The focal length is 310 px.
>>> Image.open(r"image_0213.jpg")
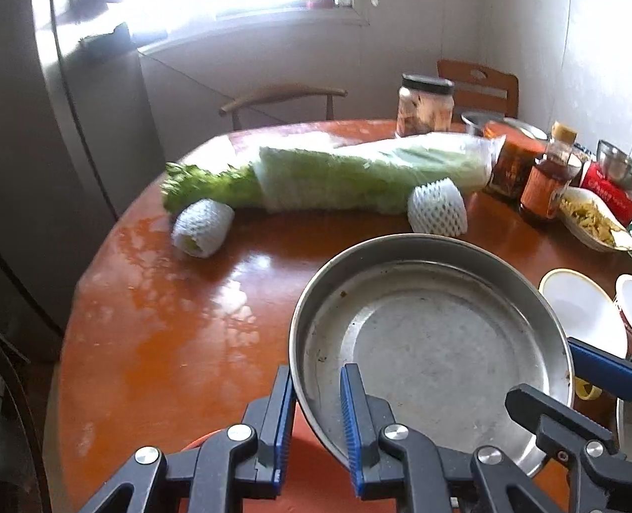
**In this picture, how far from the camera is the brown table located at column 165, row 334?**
about 24.5 centimetres

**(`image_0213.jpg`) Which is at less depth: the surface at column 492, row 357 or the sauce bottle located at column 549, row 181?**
the surface at column 492, row 357

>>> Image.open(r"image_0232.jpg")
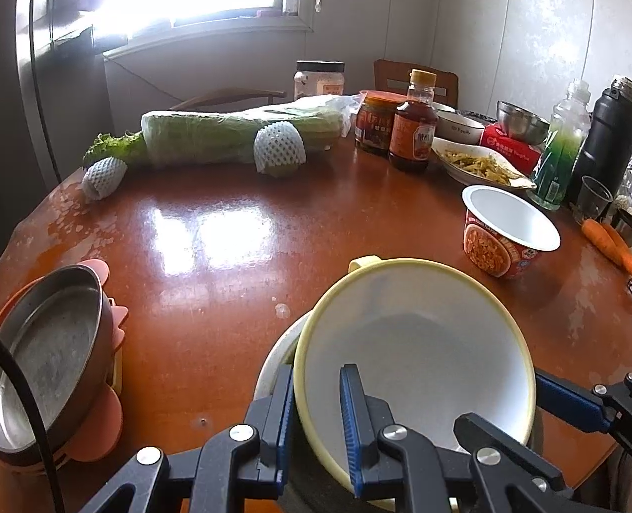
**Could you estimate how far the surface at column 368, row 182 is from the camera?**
about 38.5 centimetres

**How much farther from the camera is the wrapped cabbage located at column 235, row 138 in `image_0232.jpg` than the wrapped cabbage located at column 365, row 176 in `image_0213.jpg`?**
6.0 centimetres

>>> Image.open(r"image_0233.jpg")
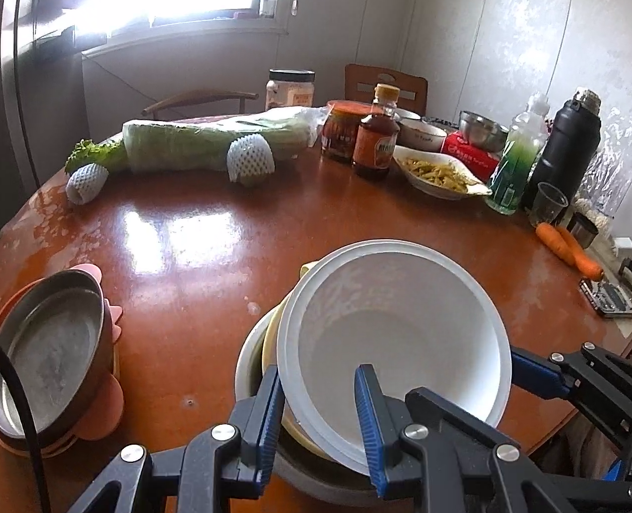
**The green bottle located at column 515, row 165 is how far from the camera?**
about 41.6 centimetres

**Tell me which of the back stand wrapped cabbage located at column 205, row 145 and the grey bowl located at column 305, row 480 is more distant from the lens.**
the back stand wrapped cabbage

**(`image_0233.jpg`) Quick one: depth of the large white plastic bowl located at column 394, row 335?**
about 16.5 centimetres

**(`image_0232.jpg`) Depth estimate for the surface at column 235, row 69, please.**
about 113.2 centimetres

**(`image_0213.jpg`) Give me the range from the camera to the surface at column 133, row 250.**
about 33.5 centimetres

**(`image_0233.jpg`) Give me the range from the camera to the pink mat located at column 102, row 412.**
about 13.1 centimetres

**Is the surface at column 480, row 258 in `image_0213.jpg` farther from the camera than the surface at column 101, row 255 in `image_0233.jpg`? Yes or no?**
no

